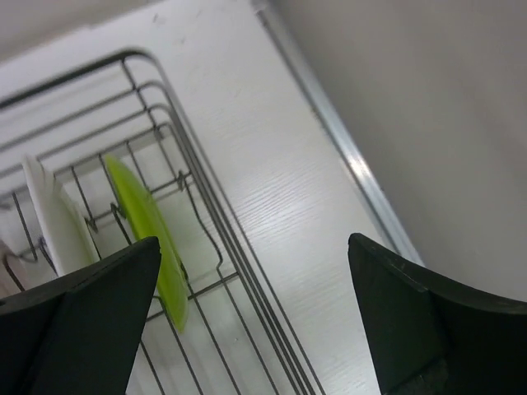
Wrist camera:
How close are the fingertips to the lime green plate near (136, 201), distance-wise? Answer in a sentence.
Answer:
From the fingertips, the distance to the lime green plate near (136, 201) comes to 0.091 m.
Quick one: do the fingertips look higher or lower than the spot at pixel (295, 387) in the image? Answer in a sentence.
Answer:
The fingertips are higher in the image.
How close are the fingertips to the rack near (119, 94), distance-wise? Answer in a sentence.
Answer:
From the fingertips, the distance to the rack near (119, 94) comes to 0.295 m.
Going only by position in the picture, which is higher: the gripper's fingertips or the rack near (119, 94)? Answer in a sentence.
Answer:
In the picture, the rack near (119, 94) appears higher than the gripper's fingertips.
